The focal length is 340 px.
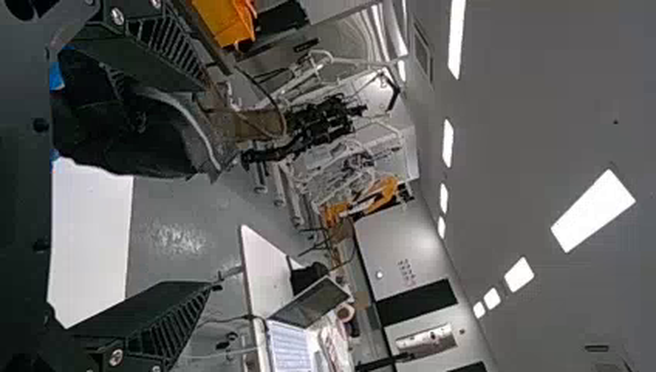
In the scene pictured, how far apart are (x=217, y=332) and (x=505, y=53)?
3.320m

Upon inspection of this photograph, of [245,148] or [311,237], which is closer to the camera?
[245,148]

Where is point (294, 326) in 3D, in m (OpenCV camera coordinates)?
(-0.143, 0.526, 1.242)

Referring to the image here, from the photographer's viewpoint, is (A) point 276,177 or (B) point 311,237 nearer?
(A) point 276,177

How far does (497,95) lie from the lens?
356.2 centimetres

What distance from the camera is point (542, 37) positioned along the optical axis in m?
2.539

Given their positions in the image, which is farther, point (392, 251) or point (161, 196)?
point (392, 251)

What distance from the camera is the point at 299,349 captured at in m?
1.209

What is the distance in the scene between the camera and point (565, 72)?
2415mm

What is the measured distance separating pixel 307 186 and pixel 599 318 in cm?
408.5

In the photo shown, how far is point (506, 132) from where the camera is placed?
364.4 cm

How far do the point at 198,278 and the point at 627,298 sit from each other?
3247 mm

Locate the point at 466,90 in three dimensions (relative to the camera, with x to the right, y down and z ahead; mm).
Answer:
(1717, -1208, 4316)

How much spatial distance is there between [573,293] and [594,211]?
1.469 m

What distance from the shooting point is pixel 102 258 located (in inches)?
18.90

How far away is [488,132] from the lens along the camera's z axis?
13.520 feet

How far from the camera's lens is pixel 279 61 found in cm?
498.7
